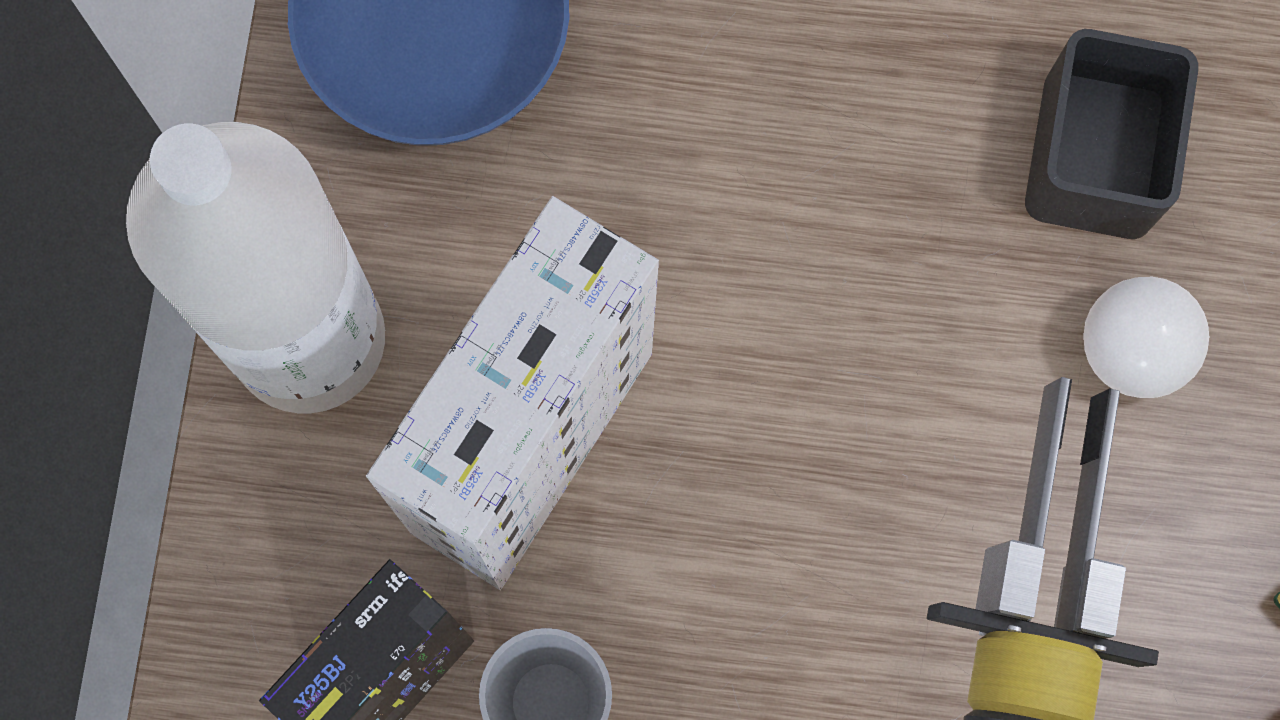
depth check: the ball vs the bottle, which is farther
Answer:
The ball
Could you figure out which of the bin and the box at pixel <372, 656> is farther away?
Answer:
The bin
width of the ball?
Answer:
6.5 cm
